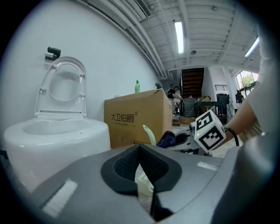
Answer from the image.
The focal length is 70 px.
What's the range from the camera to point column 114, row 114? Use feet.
2.4
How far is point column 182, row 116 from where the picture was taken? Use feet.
8.8
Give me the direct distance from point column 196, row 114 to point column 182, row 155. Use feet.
10.2
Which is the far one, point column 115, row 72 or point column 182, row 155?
point column 115, row 72
